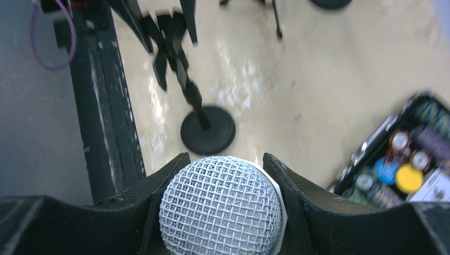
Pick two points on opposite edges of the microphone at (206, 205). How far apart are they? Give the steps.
Physical span ≈ 4.5 cm
Edge pixels: (160, 205), (284, 205)
Span in pixels = 284 − 160 = 124 px
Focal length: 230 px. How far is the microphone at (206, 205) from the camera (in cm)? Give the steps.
Distance = focal length × physical span / span in pixels = 230 × 4.5 / 124 = 8.3 cm
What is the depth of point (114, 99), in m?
0.489
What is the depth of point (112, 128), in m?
0.480
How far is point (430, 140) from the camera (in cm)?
43.0
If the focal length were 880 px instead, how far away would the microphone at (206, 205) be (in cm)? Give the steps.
Distance = focal length × physical span / span in pixels = 880 × 4.5 / 124 = 31.9 cm
